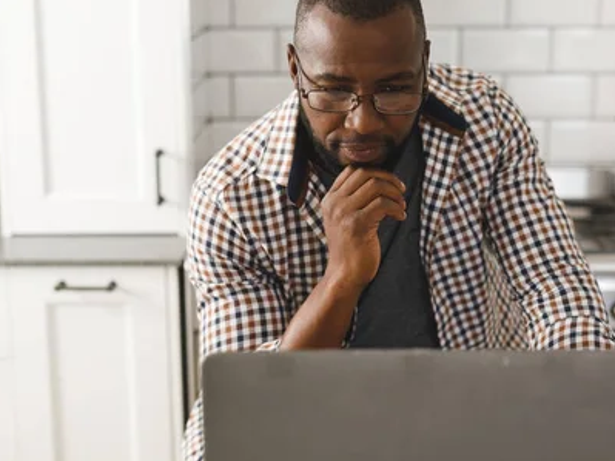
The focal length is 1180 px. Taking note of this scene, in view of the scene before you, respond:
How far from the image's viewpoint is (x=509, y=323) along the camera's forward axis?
1.96 m

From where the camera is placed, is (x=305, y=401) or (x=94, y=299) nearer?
(x=305, y=401)

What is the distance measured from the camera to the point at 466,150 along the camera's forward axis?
5.92 feet

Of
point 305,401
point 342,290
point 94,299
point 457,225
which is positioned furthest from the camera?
point 94,299

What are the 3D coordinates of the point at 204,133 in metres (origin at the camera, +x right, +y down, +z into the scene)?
(-0.27, -0.25, 3.05)

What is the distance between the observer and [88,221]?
2.83 metres

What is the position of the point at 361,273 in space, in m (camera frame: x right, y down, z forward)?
(0.07, 0.06, 1.55)

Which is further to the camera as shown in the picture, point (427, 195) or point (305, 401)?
point (427, 195)

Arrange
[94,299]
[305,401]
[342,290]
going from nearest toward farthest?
[305,401]
[342,290]
[94,299]

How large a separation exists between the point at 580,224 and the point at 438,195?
4.09ft

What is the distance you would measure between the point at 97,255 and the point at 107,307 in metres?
0.13

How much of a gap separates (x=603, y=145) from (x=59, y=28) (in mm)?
1456

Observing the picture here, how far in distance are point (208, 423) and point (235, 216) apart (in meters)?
0.80

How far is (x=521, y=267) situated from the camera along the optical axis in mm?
1761

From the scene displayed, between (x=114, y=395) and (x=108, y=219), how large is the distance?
42cm

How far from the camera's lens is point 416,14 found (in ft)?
4.94

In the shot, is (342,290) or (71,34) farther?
(71,34)

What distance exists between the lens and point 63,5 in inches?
107

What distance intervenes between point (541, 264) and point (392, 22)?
48 centimetres

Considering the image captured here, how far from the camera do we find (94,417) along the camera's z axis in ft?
9.18

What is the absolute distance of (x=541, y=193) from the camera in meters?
1.80

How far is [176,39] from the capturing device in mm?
2705

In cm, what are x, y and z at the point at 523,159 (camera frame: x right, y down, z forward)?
(34, -11, 183)
